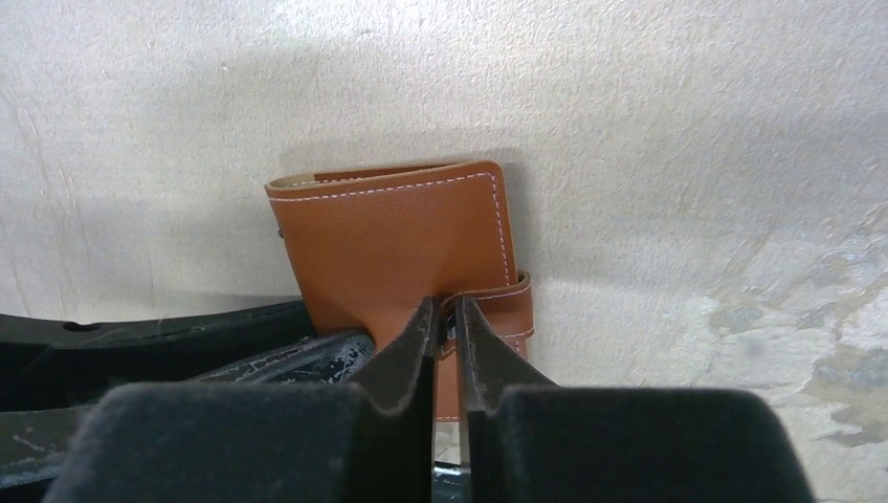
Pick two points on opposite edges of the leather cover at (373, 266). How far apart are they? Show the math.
Physical size: about 7.5 cm
Edges: (295, 272), (513, 258)
Size in pixels = sqrt((513 - 295)^2 + (272 - 258)^2) = 218 px
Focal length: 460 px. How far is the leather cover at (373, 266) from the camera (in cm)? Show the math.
Depth = focal length * physical size / size in pixels = 460 * 7.5 / 218 = 15.8 cm
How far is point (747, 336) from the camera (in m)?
0.15
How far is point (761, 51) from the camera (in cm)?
11.4
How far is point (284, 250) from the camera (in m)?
0.18
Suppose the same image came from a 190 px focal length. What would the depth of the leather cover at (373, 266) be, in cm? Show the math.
Depth = focal length * physical size / size in pixels = 190 * 7.5 / 218 = 6.5 cm
